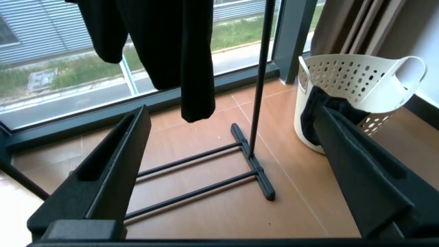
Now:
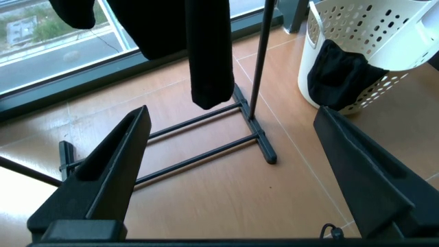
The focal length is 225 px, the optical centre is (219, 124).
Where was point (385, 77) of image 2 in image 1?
[368, 118]
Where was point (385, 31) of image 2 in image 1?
[367, 83]
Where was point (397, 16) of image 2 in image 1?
[375, 71]
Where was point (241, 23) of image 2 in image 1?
[243, 74]
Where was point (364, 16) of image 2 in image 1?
[348, 70]
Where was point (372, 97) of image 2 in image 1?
hidden
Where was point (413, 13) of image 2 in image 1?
[388, 69]
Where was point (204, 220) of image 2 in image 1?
out of view
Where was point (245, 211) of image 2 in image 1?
out of view
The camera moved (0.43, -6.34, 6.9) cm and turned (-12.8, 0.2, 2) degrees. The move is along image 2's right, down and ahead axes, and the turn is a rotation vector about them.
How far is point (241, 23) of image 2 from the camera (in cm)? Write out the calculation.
Match in image 1: (243, 74)
Lens distortion: small
With the camera's turn undone = (243, 74) rotated by (12.8, -0.2, -2) degrees = (241, 17)
Disparity in y = 17 - 23 = -6 px, too small to triangulate
Estimated depth: about 110.8 cm
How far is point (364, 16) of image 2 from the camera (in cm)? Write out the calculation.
Match in image 1: (348, 70)
Lens distortion: small
With the camera's turn undone = (348, 70) rotated by (12.8, -0.2, -2) degrees = (355, 8)
Disparity in x = 355 - 364 = -9 px, too small to triangulate
Estimated depth: about 88.4 cm
